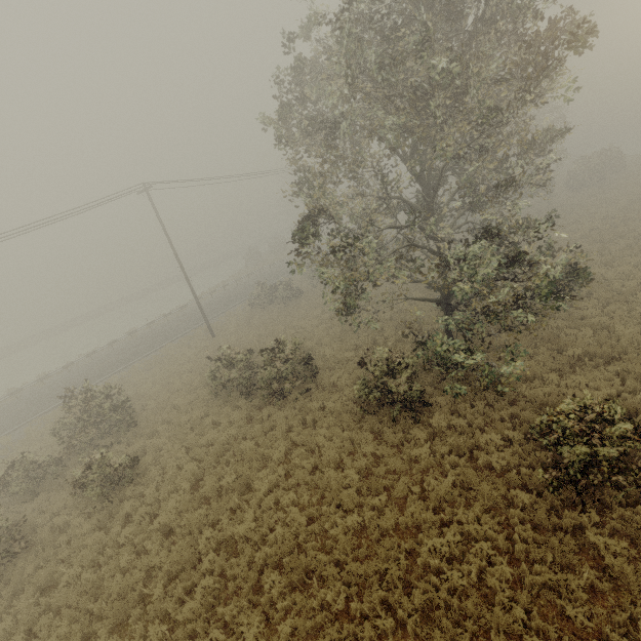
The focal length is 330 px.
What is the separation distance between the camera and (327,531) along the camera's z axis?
371 inches

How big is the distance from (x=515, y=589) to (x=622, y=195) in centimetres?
3351

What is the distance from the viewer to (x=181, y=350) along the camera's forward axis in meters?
27.0

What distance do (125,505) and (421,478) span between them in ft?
34.3

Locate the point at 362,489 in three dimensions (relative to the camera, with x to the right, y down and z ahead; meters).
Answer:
(1.28, 5.15, 10.00)

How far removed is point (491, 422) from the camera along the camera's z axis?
11148 mm

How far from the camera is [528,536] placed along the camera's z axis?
25.1 ft

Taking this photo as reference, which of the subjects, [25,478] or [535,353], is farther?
[25,478]

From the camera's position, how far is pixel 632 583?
6205 mm

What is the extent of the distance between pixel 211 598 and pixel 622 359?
14981mm

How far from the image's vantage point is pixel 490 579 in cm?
687

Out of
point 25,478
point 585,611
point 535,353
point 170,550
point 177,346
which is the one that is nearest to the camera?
point 585,611

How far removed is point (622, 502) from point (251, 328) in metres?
23.2

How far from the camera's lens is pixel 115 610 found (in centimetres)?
876

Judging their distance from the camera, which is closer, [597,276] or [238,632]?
[238,632]

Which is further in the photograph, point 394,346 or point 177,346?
point 177,346

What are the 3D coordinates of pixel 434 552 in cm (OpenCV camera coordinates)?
(273, 556, 789)

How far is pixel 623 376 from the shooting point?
433 inches

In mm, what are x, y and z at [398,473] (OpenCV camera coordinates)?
(2473, 4856, 10440)

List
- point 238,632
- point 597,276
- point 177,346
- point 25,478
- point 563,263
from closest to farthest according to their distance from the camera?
point 238,632 → point 563,263 → point 25,478 → point 597,276 → point 177,346
